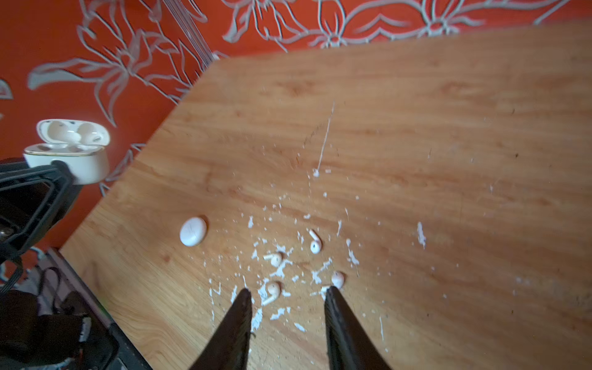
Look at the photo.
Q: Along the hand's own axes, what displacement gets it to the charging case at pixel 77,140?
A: left: 19.5 centimetres, up: 3.0 centimetres and forward: 12.8 centimetres
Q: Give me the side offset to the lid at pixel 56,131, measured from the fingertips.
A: left: 20.6 centimetres
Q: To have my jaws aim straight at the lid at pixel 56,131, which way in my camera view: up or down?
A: up
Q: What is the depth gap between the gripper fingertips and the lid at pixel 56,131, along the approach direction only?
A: approx. 12.4 centimetres
